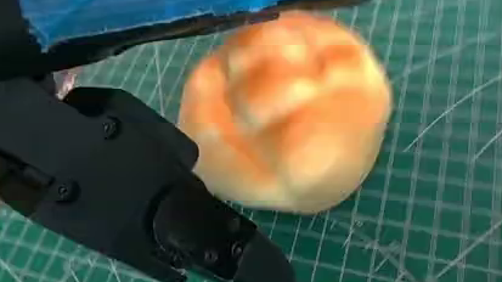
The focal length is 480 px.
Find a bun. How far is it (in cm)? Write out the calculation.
Location: (285, 107)
Opposite edges: (184, 89), (384, 132)
Apparent span = sqrt((384 - 184)**2 + (132 - 89)**2) = 205 px
Physical span ~ 6.9 cm
Distance from the camera = focal length * physical span / apparent span = 480 * 6.9 / 205 = 16.2 cm
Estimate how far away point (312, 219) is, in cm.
17.3
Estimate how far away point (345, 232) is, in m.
0.168
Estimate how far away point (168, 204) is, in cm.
9.0
